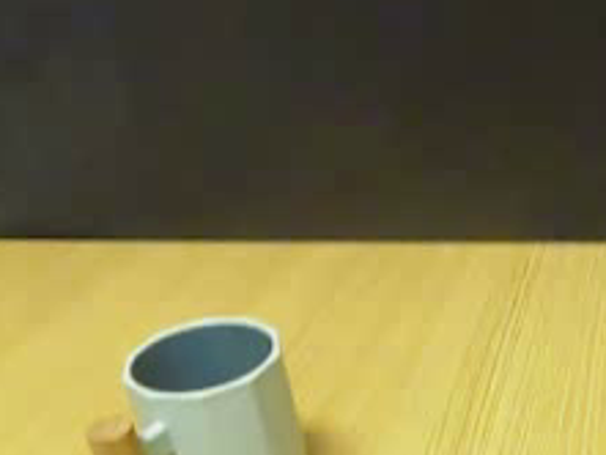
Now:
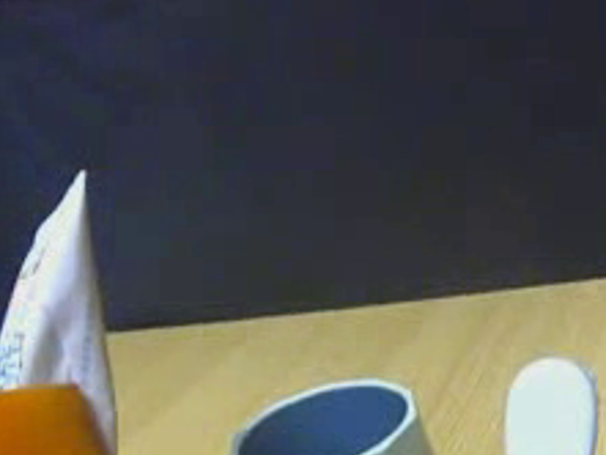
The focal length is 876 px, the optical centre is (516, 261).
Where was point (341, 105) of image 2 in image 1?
[245, 65]
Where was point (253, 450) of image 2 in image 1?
[142, 369]
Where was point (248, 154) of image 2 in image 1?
[153, 99]
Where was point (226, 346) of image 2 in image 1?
[112, 264]
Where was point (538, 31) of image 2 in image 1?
[432, 22]
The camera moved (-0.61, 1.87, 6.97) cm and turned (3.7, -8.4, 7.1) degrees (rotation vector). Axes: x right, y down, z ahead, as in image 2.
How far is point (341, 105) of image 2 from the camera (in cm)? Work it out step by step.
Match in image 1: (245, 65)
Lens distortion: too large to triangulate
Depth by eye ≈ 62.4 cm
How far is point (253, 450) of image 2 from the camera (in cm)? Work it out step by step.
Match in image 1: (142, 369)
Lens distortion: too large to triangulate
Depth by eye ≈ 30.9 cm
